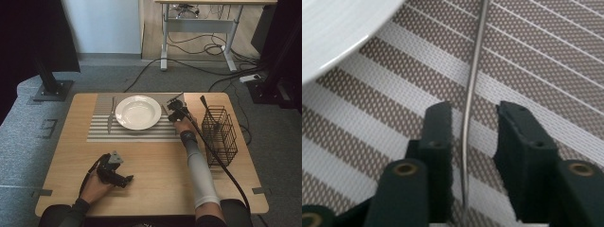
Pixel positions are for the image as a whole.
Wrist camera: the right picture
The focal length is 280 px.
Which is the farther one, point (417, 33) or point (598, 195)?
point (417, 33)

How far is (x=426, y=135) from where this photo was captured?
8.0cm

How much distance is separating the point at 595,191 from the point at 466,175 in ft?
0.215

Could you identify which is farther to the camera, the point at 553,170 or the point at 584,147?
the point at 584,147

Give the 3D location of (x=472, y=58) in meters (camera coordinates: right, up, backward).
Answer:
(0.009, 0.027, -0.136)

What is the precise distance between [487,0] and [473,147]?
0.077 metres

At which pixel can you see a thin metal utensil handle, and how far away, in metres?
(474, 64), 0.134 metres

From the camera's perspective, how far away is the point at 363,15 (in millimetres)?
99

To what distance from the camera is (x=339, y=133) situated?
0.122 meters

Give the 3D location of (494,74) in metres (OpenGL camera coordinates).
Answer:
(0.021, 0.019, -0.136)

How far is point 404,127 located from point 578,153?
8.2cm

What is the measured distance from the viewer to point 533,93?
0.444ft

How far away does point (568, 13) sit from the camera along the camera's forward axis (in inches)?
5.85

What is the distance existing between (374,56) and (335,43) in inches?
1.49

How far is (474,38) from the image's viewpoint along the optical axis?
0.460ft

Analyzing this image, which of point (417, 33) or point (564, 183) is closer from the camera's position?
point (564, 183)

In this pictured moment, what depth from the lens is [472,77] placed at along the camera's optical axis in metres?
0.133

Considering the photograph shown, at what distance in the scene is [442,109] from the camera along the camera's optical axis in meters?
0.095
